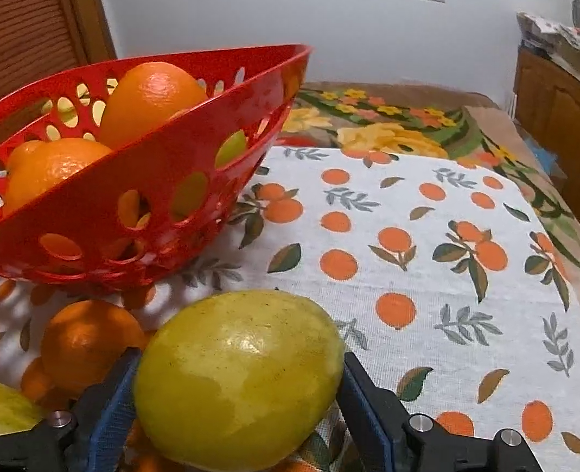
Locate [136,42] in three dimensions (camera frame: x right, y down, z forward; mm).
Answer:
(-945, -1309, 1771)

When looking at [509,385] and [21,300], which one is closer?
[509,385]

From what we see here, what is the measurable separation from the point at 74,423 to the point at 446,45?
218.8cm

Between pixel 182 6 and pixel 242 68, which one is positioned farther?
pixel 182 6

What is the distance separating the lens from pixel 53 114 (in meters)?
0.22

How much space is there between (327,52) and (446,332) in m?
1.98

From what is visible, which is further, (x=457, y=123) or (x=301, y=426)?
(x=457, y=123)

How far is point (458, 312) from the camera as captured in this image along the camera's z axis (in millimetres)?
155

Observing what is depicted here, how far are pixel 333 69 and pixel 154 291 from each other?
199.7cm

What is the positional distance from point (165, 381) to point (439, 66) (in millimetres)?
2170

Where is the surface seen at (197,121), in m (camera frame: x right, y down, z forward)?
(-0.023, -0.031, 0.082)

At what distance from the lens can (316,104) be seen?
1090mm

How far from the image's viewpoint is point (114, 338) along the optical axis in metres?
0.11

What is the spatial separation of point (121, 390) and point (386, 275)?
14.0 cm

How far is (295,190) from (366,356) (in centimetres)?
12.9

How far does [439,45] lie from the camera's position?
160.9cm

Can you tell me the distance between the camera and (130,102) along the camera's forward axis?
173 mm

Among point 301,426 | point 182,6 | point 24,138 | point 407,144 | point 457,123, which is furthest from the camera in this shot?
point 182,6

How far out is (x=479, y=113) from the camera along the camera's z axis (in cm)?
103.2

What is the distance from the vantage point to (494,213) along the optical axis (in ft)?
0.70

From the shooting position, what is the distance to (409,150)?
84.8 cm

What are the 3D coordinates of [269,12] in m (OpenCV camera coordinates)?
(-0.063, -1.299, 1.625)

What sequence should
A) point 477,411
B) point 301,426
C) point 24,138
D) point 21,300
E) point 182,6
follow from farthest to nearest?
point 182,6 > point 24,138 > point 21,300 > point 477,411 > point 301,426
